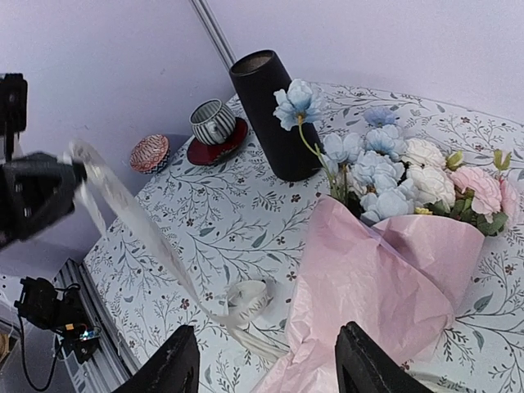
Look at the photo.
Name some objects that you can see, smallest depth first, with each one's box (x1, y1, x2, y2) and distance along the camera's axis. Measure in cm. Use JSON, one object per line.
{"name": "pink wrapping paper", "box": [255, 196, 484, 393], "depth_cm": 21.9}
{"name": "pink artificial flower", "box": [449, 166, 502, 222], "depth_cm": 24.8}
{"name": "blue artificial flower", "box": [360, 187, 414, 224], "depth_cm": 25.3}
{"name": "white artificial flower", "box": [406, 165, 455, 208], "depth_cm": 27.6}
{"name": "blue artificial flower", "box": [351, 151, 404, 194], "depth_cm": 29.1}
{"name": "blue artificial flower", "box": [273, 79, 322, 131], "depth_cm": 30.6}
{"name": "white artificial flower", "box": [401, 138, 446, 169], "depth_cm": 30.9}
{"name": "blue artificial flower", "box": [365, 124, 407, 162], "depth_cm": 31.9}
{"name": "white artificial flower", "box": [346, 170, 367, 198], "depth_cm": 32.6}
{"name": "black cylindrical vase", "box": [229, 50, 321, 181], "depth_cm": 33.6}
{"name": "blue artificial flower", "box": [323, 133, 364, 164], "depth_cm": 35.2}
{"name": "blue artificial flower", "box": [363, 106, 397, 128], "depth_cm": 45.1}
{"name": "striped ceramic cup", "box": [190, 99, 236, 145], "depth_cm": 56.2}
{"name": "dark red saucer", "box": [187, 118, 248, 165], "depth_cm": 62.7}
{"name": "red patterned bowl", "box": [129, 134, 170, 174], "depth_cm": 66.4}

